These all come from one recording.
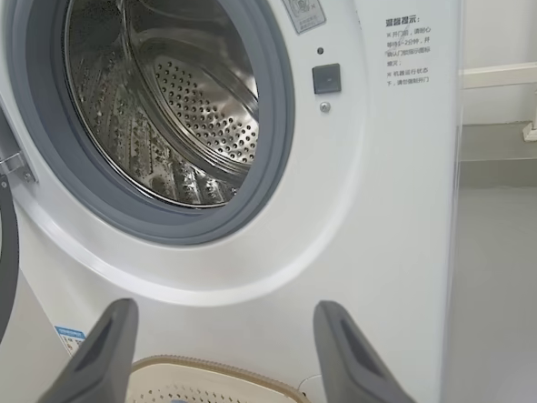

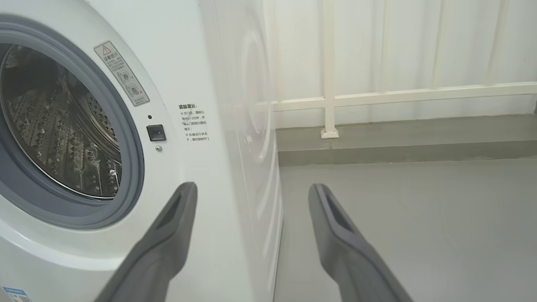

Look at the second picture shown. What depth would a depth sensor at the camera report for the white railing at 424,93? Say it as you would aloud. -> One hundred eighteen centimetres.
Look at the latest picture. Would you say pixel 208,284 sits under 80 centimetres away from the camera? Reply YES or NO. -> YES.
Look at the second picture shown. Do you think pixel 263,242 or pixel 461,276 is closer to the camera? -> Pixel 263,242.
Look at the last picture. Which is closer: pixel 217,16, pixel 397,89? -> Pixel 217,16.
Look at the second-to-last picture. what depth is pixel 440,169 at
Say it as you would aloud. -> Thirty-eight centimetres.
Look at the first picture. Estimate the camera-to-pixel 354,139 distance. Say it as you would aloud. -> Forty-one centimetres.
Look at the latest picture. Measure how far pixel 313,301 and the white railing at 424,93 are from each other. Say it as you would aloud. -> Ninety-four centimetres.
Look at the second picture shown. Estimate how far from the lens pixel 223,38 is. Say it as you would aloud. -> Thirty-three centimetres.
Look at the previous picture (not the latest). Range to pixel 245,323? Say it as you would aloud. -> Fifty-two centimetres.
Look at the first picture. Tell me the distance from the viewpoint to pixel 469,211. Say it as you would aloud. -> One hundred eight centimetres.
